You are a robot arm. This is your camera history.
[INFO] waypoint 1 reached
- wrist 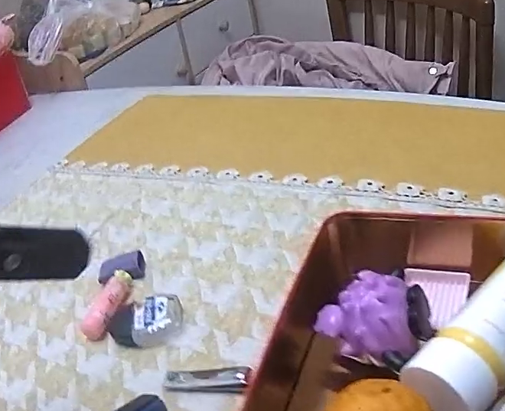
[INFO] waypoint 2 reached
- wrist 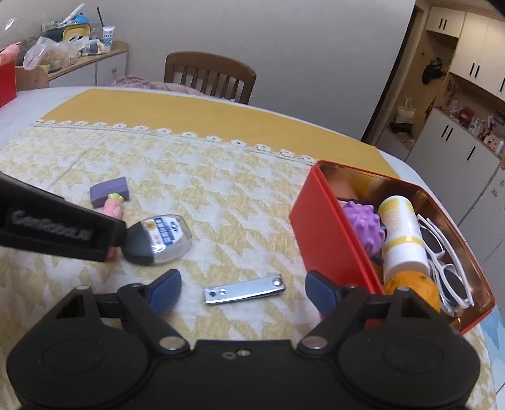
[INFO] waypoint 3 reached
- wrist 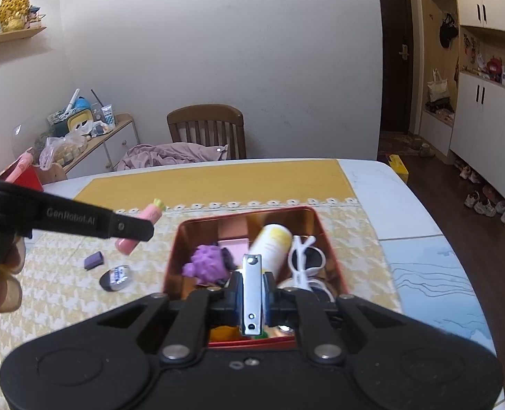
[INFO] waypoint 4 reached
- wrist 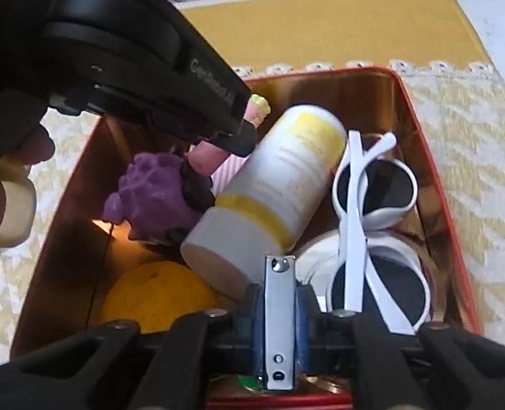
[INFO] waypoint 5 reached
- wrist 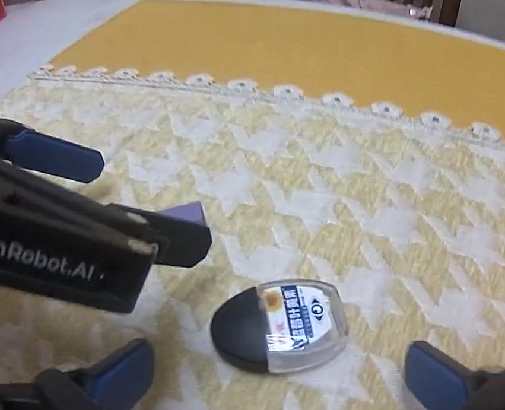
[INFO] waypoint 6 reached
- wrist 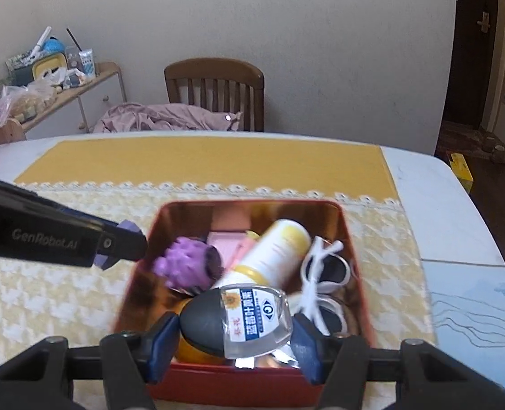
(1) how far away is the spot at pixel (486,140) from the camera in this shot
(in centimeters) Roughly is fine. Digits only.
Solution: 218
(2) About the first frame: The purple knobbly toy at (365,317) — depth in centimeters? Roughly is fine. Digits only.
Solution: 29
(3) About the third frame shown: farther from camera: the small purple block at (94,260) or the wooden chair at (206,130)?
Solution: wooden chair
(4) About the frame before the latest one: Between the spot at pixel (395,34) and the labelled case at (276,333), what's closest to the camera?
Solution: labelled case at (276,333)
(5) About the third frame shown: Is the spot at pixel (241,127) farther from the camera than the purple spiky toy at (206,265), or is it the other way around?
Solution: spot at pixel (241,127)
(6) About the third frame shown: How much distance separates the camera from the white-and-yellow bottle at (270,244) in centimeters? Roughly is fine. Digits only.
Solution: 30
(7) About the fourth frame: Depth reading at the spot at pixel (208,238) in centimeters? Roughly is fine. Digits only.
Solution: 19
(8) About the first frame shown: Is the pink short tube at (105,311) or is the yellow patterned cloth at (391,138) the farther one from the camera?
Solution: yellow patterned cloth
